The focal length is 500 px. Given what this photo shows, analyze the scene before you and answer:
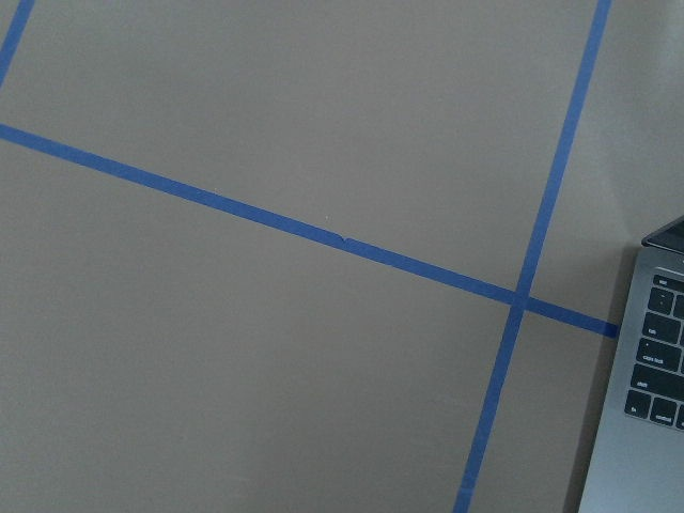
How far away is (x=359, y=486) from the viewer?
1.107ft

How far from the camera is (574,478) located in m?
0.34

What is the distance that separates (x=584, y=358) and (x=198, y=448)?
275 millimetres

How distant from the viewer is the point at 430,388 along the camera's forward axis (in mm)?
345

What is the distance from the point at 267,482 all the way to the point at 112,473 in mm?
103

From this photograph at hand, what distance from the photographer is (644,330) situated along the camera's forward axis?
13.72 inches

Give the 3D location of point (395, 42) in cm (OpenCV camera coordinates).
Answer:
(4.0, -15.9, 36.5)

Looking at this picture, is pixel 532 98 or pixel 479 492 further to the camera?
pixel 532 98

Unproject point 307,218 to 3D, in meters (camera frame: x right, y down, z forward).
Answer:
(-0.025, -0.028, 0.351)

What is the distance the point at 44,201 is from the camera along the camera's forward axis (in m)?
0.34

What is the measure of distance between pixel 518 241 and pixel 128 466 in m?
0.31

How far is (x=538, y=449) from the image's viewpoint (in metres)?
0.34

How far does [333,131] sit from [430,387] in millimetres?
193

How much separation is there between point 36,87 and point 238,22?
0.15 metres

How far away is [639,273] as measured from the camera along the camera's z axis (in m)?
0.35

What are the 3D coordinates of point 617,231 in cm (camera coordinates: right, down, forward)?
(20.1, -2.0, 36.1)

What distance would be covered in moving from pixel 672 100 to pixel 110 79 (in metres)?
0.41

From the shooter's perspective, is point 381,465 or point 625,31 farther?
point 625,31

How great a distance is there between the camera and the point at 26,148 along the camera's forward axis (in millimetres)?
346

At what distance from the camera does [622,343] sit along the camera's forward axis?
1.140ft

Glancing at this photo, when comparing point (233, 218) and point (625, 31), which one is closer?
point (233, 218)
